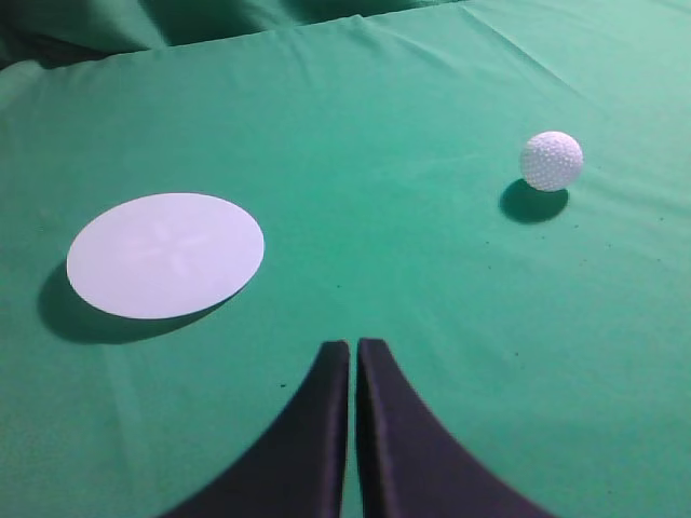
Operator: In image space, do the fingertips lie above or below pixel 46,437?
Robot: above
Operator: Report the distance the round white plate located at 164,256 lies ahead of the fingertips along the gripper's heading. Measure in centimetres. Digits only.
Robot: 20.7
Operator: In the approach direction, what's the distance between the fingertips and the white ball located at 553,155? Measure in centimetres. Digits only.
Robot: 23.8
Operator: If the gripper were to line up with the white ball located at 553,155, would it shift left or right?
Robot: right
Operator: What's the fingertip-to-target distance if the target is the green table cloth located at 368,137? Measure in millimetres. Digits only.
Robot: 348
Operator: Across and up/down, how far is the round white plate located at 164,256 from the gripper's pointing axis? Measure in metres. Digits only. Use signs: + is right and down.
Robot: [-0.117, 0.056]
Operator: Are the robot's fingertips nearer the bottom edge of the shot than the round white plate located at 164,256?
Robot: yes
